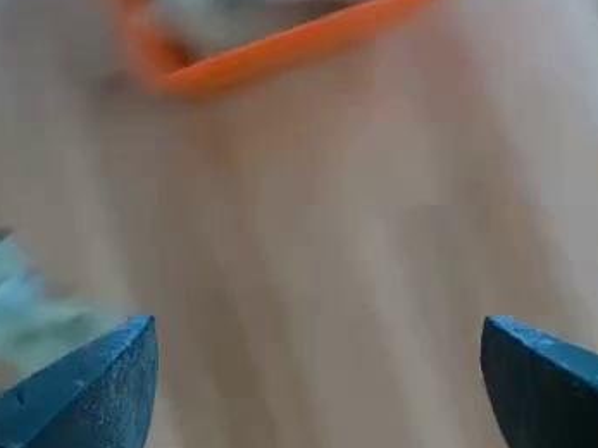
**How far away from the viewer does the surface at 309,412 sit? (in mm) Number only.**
209

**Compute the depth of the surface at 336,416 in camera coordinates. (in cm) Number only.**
21.0

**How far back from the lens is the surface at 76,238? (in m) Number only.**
0.207

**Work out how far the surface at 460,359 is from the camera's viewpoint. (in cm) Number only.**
21.9

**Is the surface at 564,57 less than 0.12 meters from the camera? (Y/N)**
N

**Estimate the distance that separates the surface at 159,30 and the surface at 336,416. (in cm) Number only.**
15.2

